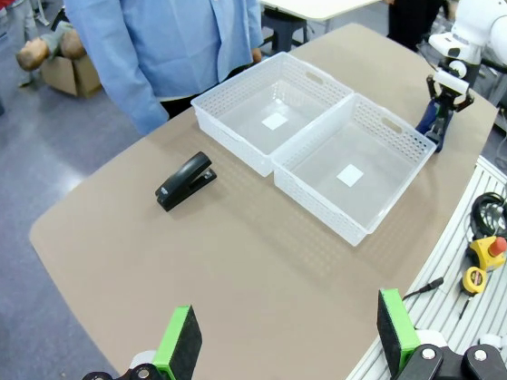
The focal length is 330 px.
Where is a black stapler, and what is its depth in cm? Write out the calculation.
Position in the image: (193, 175)
Opposite edges: (158, 202), (211, 162)
Size in pixels = √((211 − 158)² + (202 − 162)²) = 66 px
Real size ≈ 11.7 cm
Distance from the camera = focal length × real size ÷ size in pixels = 330 × 11.7 ÷ 66 = 58.5 cm
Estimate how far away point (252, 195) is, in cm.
60.8
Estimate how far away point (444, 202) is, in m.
0.632
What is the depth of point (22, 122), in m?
1.964
